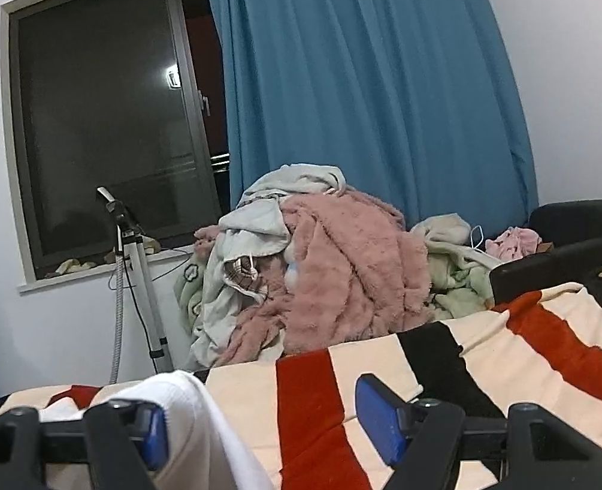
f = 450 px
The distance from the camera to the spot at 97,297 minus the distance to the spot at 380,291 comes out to 52 cm.
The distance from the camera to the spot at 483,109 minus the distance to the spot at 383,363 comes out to 126 cm.
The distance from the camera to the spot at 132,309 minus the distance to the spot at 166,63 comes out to -26 cm.
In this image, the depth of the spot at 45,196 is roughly 184 cm.
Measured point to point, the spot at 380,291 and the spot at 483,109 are 120 cm apart.
